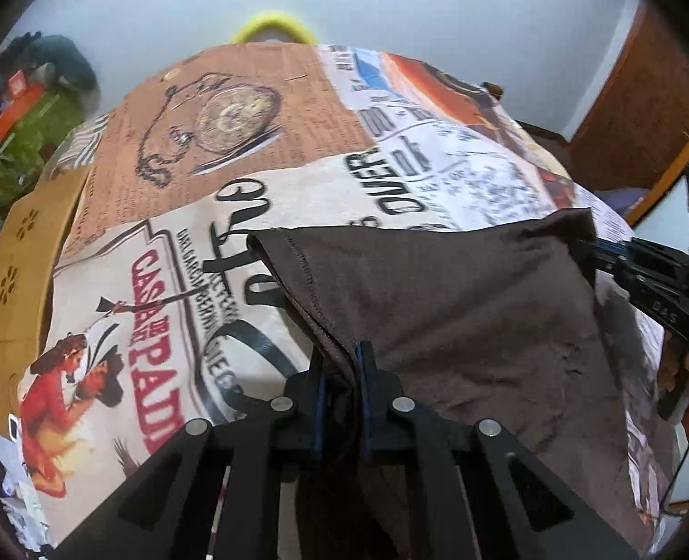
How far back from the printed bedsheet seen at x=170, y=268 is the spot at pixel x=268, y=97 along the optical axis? around 3.8 in
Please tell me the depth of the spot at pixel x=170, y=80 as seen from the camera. around 12.4 in
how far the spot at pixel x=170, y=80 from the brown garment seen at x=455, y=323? around 21.3 in
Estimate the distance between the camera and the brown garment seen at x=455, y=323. around 5.5 in
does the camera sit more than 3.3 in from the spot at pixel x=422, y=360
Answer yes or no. yes
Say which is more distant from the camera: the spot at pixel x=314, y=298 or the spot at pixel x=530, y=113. the spot at pixel x=530, y=113
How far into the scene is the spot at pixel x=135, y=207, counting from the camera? around 10.1 in
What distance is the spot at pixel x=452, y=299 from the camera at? around 5.6 in
